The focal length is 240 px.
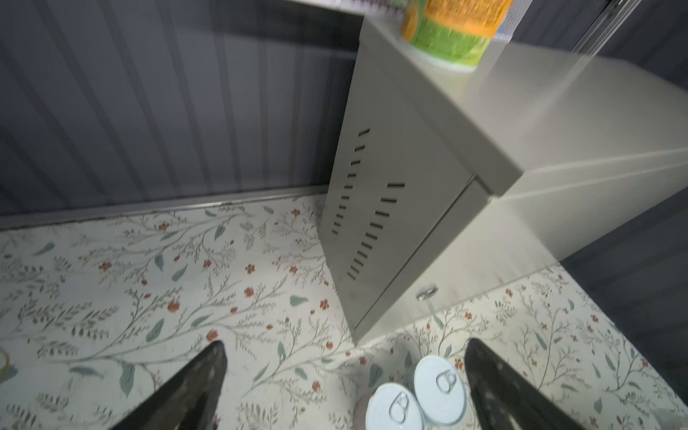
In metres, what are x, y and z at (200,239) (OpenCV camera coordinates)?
(-0.259, 0.042, 0.433)

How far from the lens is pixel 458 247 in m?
0.187

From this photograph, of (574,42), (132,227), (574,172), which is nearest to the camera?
(574,172)

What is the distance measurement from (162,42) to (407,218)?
0.373 m

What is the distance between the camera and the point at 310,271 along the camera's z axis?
0.444 meters

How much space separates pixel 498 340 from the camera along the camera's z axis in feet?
1.456

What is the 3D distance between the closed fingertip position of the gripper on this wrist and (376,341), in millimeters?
339

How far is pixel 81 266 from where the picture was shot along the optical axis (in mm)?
367

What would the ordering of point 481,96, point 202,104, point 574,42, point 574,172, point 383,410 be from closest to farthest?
point 574,172 → point 481,96 → point 383,410 → point 202,104 → point 574,42

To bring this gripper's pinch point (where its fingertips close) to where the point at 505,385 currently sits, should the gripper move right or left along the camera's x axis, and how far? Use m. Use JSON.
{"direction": "right", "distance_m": 0.049}

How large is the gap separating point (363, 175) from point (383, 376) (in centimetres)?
28.8

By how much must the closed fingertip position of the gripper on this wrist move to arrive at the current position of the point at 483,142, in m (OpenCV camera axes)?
(0.081, -0.090, 0.045)

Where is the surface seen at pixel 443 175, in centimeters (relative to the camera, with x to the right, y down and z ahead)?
(7.0, -2.6, 17.0)

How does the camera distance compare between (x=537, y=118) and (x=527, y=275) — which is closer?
(x=537, y=118)

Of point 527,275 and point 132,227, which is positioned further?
point 527,275

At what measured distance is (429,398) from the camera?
0.311 m

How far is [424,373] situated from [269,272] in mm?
282

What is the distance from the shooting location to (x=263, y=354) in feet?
1.152

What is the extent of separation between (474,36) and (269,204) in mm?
434

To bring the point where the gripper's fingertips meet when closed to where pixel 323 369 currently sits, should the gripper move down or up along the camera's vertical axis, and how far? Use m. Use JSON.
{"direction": "down", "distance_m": 0.162}

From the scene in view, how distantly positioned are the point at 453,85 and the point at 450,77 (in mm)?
13

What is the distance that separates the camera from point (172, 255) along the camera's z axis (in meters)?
0.407

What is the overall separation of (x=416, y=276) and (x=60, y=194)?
58.7 centimetres

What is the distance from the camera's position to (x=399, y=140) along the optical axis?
21.3cm

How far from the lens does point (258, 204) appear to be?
19.95 inches

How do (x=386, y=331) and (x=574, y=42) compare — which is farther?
(x=574, y=42)

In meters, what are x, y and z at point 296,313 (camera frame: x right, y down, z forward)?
(-0.078, 0.150, 0.395)
